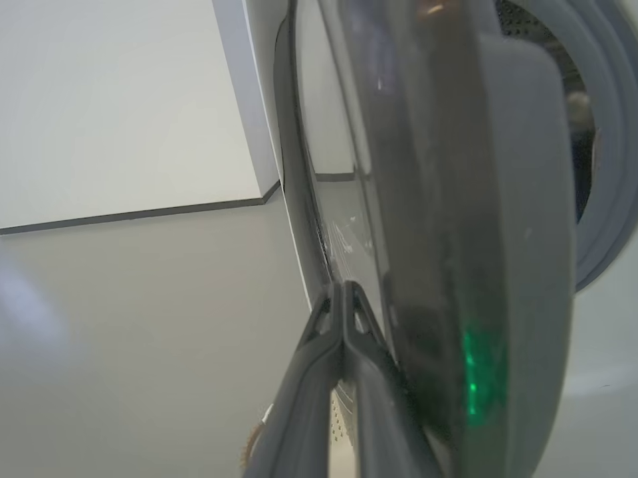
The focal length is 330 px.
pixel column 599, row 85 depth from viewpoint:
17.4 centimeters
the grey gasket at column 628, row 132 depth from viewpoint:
17.2 centimeters
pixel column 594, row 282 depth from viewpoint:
22.7 centimeters
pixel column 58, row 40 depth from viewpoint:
129.4 centimeters
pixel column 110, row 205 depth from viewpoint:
163.8 centimeters
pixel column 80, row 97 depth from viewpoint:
140.3 centimeters
